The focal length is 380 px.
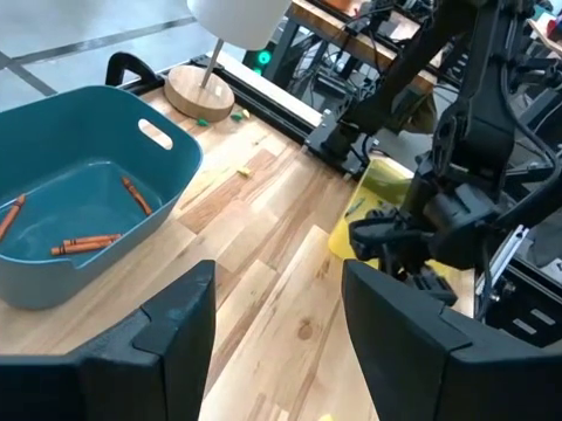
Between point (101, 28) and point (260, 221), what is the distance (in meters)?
2.646

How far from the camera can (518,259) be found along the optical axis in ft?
2.742

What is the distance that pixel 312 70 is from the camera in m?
2.760

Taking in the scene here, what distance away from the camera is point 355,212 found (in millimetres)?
738

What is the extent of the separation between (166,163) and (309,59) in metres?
2.494

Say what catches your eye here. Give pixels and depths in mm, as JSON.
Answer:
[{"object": "teal bin", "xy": [47, 211], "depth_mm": 451}]

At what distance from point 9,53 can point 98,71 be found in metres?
0.468

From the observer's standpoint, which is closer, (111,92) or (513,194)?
(111,92)

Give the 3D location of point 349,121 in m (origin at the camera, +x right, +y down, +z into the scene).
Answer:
(0.134, -0.177, 0.766)

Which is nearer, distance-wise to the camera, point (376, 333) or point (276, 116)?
point (376, 333)

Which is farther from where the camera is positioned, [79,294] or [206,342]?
[79,294]

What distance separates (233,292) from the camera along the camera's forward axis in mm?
499

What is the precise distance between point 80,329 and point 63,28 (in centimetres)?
267.7

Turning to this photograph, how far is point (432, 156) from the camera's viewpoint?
454 millimetres

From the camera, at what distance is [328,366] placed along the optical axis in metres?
0.488

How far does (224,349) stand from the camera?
1.446 feet

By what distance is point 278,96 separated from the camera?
3.012 ft

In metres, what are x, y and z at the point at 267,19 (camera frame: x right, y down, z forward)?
(-0.023, -0.313, 0.621)
